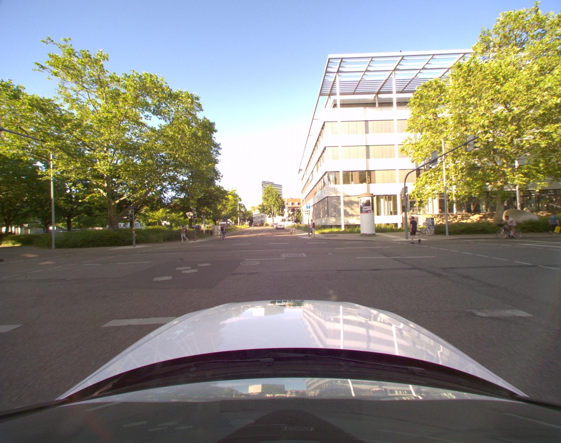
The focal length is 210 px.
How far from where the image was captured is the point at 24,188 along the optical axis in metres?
23.8

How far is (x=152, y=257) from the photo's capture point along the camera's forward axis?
10.6m

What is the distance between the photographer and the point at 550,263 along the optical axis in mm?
6846

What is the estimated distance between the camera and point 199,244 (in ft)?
61.2

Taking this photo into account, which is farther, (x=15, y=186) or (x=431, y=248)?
(x=15, y=186)

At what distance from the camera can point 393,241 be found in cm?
1641

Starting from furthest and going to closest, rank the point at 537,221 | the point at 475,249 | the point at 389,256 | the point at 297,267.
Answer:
the point at 537,221, the point at 475,249, the point at 389,256, the point at 297,267

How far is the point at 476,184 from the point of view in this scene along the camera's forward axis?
19.6 meters

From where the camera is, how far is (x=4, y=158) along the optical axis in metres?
19.9

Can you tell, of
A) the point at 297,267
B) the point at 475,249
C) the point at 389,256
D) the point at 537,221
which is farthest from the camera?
the point at 537,221

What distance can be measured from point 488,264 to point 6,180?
3983 cm

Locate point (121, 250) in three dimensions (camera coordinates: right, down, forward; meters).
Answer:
(-12.82, 2.32, 16.52)

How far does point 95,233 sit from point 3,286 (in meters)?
15.5

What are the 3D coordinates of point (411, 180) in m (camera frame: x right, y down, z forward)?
(19.09, -5.89, 31.54)

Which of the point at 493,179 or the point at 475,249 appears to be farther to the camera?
the point at 493,179

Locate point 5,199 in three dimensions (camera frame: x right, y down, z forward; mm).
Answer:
(-35782, -2626, 26979)

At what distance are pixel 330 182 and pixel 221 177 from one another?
17993 millimetres

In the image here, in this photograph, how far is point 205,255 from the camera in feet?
35.3

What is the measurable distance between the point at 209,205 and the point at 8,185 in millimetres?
20437

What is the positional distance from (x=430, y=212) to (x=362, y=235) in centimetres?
1843

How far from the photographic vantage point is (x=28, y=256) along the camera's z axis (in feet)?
46.6

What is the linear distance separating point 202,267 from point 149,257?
17.3 ft

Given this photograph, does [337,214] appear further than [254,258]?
Yes
